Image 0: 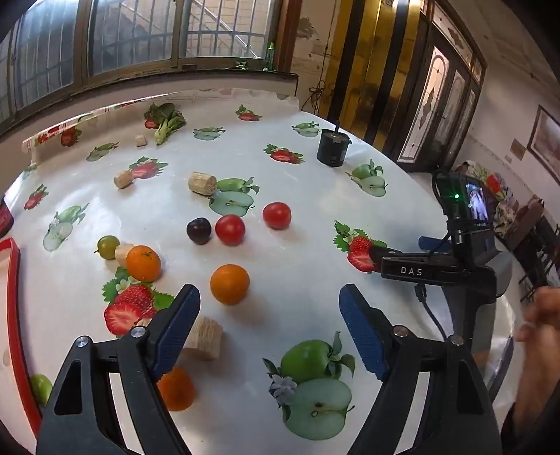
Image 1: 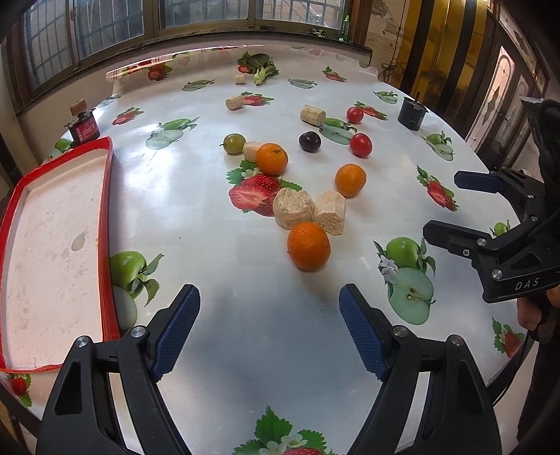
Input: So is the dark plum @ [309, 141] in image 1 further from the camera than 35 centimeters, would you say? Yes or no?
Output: No
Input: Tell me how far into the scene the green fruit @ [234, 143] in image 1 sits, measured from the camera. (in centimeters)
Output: 24.1 centimeters
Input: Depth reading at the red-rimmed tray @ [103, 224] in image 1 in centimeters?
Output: 15.1 centimeters
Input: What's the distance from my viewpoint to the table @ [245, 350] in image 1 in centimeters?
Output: 13.2 centimeters
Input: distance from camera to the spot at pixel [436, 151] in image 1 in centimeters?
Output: 35.6 centimeters
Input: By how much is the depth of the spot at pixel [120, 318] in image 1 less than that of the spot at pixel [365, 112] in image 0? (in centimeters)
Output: 108.2 centimeters
